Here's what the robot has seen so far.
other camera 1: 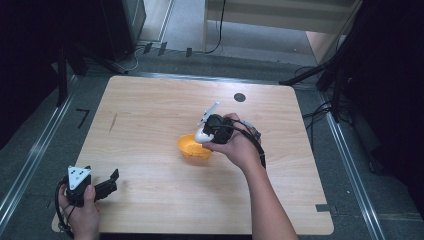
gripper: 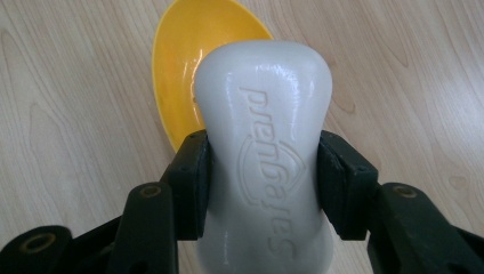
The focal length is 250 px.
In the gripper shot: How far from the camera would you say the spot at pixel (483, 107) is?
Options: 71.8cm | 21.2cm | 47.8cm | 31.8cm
21.2cm
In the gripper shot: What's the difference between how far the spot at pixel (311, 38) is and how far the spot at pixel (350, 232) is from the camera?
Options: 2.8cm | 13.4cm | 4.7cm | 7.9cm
13.4cm
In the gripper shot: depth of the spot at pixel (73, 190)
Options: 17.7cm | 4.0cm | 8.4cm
17.7cm
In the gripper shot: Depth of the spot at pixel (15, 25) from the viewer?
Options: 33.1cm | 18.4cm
18.4cm
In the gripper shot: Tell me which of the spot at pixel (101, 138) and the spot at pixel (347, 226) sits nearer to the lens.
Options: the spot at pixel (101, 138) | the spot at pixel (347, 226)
the spot at pixel (347, 226)
